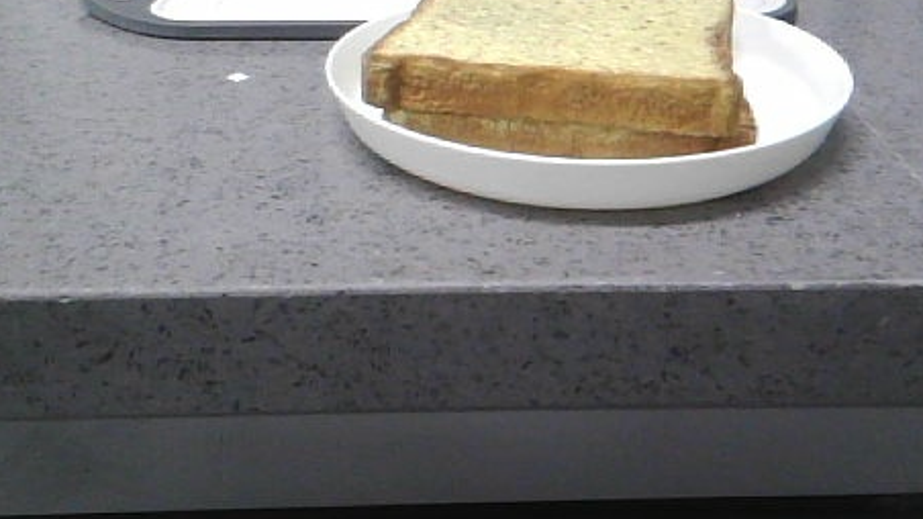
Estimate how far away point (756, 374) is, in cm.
27.3
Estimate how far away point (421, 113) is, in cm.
31.4
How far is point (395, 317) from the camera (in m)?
0.263
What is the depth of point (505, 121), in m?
0.312
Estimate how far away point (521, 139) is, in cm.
31.3
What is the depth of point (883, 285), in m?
0.266
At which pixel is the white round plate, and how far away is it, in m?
(797, 86), 0.374 m
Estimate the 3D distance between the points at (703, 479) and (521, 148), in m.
0.118
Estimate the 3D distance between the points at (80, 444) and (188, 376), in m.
0.059
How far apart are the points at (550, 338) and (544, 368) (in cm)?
1.0
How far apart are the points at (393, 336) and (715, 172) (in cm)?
10.1
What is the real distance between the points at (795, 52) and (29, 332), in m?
0.281
